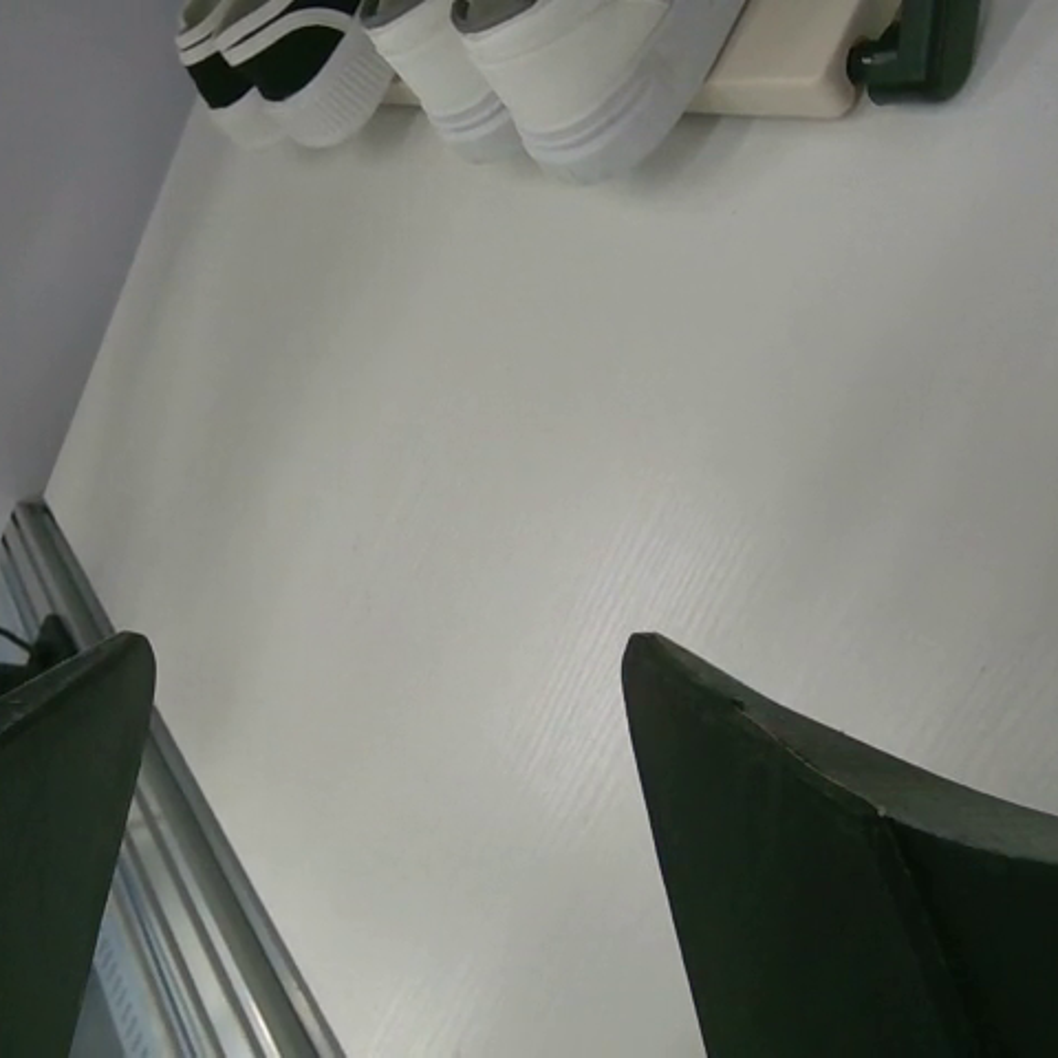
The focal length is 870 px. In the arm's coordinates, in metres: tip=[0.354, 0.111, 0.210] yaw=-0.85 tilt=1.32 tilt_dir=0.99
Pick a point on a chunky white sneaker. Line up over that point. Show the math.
Chunky white sneaker: at (596, 78)
Where the gripper would land: (818, 738)
Gap right in the picture ≈ -0.015 m
Gap up in the picture ≈ 0.231 m
Picture right, in the arm's axes = (cos(yaw), sin(yaw)) = (cos(-0.85), sin(-0.85)) = (0.660, -0.751)
Picture up, in the arm's axes = (-sin(yaw), cos(yaw)) = (0.751, 0.660)
Move = gap right * picture right + gap up * picture up = -0.015 * (0.660, -0.751) + 0.231 * (0.751, 0.660) = (0.164, 0.164) m
Target = tip + move = (0.354, 0.111) + (0.164, 0.164) = (0.518, 0.275) m
Length of the move = sqrt(0.164^2 + 0.164^2) = 0.232 m
Already lined up (within 0.02 m)? 0.232 >= 0.02, so no
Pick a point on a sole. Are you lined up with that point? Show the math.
Sole: at (596, 148)
Where the gripper would land: (818, 738)
Gap right in the picture ≈ -0.030 m
Gap up in the picture ≈ 0.222 m
Picture right, in the arm's axes = (cos(yaw), sin(yaw)) = (cos(-0.85), sin(-0.85)) = (0.660, -0.751)
Picture up, in the arm's axes = (-sin(yaw), cos(yaw)) = (0.751, 0.660)
Move = gap right * picture right + gap up * picture up = -0.030 * (0.660, -0.751) + 0.222 * (0.751, 0.660) = (0.147, 0.169) m
Target = tip + move = (0.354, 0.111) + (0.147, 0.169) = (0.501, 0.280) m
Length of the move = sqrt(0.147^2 + 0.169^2) = 0.224 m
Lined up (within 0.02 m)? 0.224 >= 0.02, so no
